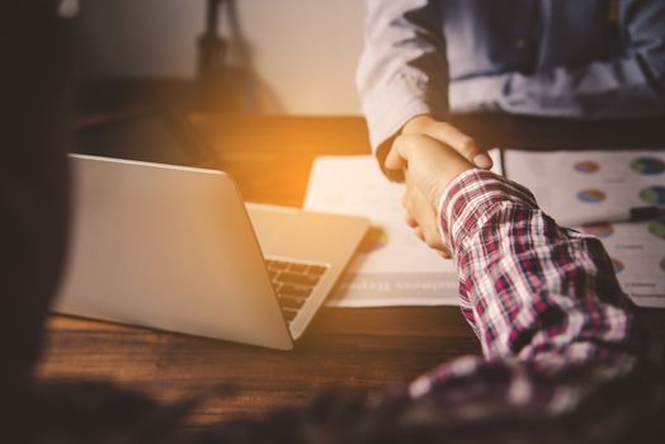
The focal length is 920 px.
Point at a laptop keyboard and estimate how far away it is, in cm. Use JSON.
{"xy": [293, 283], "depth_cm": 103.7}
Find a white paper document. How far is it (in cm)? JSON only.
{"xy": [385, 240], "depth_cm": 113.9}
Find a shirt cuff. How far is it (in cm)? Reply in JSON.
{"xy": [475, 203], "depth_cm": 93.8}
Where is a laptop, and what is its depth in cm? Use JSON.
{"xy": [197, 253], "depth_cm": 90.9}
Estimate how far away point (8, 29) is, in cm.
57.4
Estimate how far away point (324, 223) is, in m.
1.148
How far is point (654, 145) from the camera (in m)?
1.312
